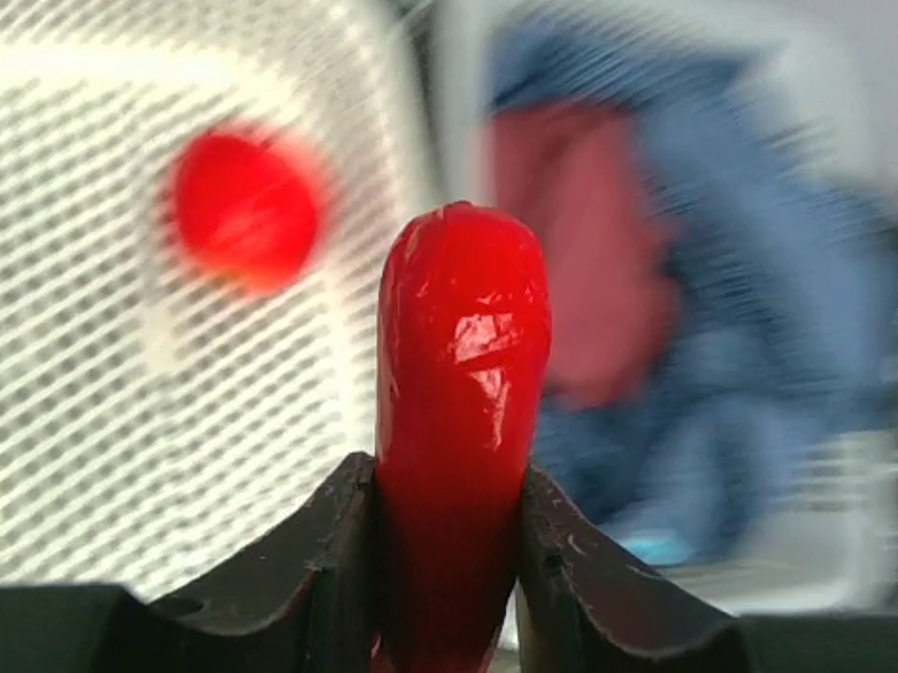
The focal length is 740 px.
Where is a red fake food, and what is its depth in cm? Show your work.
Location: (244, 187)
Opposite edges: (173, 171), (318, 235)
Size in pixels = √((318 − 173)² + (235 − 171)²) = 158 px
Actual size ≈ 7.3 cm
Distance from the camera = focal length × actual size ÷ size in pixels = 740 × 7.3 ÷ 158 = 34.2 cm
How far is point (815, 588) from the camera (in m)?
0.41
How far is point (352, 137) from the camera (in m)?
0.40
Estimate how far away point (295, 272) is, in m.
0.37
